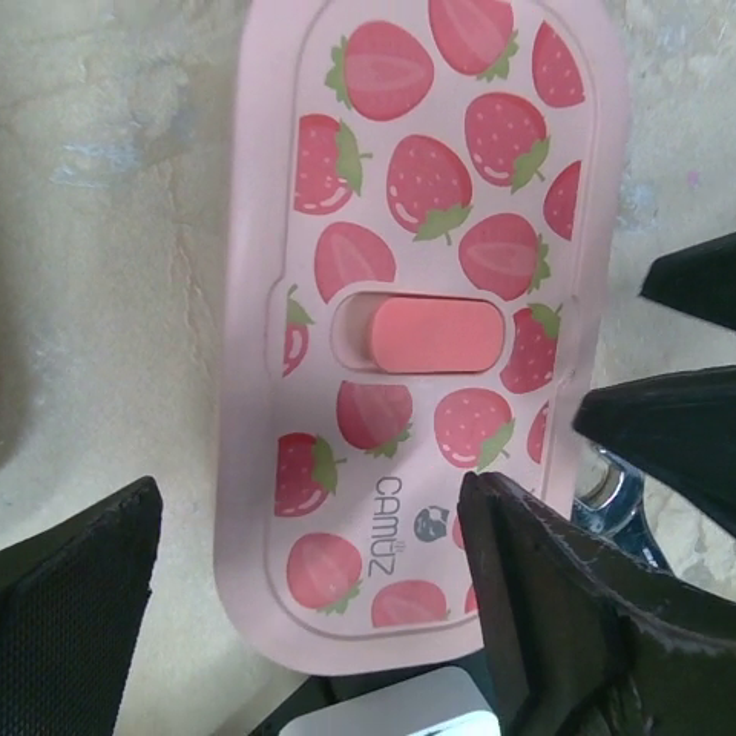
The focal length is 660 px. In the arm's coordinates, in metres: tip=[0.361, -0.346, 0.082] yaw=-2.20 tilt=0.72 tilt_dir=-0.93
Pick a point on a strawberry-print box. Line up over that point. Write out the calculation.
Strawberry-print box: at (431, 111)
Going straight down, the gripper lands at: (308, 460)
Gap right in the image ≈ 0.029 m
Gap up in the image ≈ 0.084 m
Image right, in the arm's axes = (cos(yaw), sin(yaw)) = (cos(-2.20), sin(-2.20)) = (-0.589, -0.808)
Image up, in the arm's axes = (-sin(yaw), cos(yaw)) = (0.808, -0.589)
Move = gap right × image right + gap up × image up = 0.029 × (-0.589, -0.808) + 0.084 × (0.808, -0.589) = (0.051, -0.073) m
New position = tip + move = (0.361, -0.346) + (0.051, -0.073) = (0.412, -0.419) m
Distance to move = √(0.051² + (-0.073)²) = 0.089 m
Lined up to begin with (within 0.02 m)? 0.089 ≥ 0.02, so no
